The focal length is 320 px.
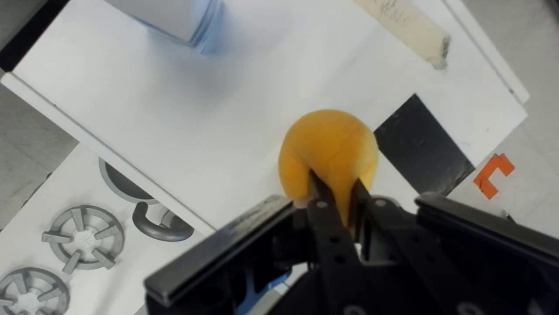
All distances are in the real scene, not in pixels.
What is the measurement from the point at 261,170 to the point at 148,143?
0.277 ft

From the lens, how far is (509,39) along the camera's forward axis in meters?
1.188

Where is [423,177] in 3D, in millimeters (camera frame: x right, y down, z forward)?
(123, 17, 274)

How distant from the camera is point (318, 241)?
0.321 ft

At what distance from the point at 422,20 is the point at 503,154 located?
4.608 ft

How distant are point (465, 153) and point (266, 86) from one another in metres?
0.180

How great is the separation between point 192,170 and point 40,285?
600 mm

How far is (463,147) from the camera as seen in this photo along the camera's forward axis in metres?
0.272

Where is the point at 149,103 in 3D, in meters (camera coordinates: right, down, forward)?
(-0.091, -0.038, 0.224)

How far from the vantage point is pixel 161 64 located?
0.220 meters

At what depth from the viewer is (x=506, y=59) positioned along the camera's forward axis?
1.213 metres

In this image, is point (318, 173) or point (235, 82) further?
point (235, 82)

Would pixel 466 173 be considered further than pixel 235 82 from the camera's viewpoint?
Yes

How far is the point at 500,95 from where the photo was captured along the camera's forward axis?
0.267 m

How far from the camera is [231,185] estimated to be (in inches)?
9.72

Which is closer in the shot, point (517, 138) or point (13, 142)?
point (13, 142)

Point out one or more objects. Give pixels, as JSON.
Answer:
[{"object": "soft ball", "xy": [325, 136]}]

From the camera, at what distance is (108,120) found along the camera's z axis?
0.221 m
